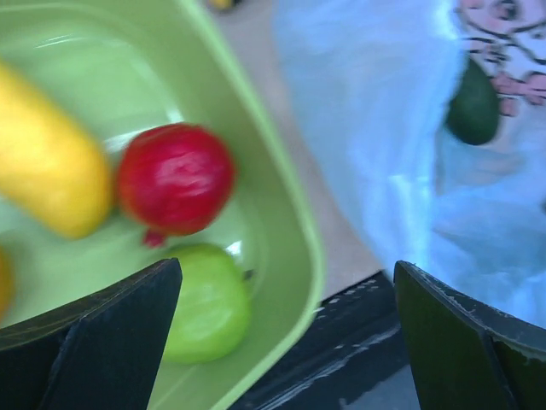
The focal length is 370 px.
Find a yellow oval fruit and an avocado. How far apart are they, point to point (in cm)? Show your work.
Yellow oval fruit: at (15, 172), depth ≈ 19.4 cm
Avocado: at (473, 111), depth ≈ 36.8 cm
Offset in the image plane ≈ 33.5 cm
Depth offset = 36.8 - 19.4 = 17.4 cm
Straight-line distance = √(offset in the image plane² + depth offset²) = √(33.5² + 17.4²) = 37.7 cm
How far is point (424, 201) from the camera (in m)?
0.20
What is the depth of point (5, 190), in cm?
19.9
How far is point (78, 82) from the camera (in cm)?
24.3
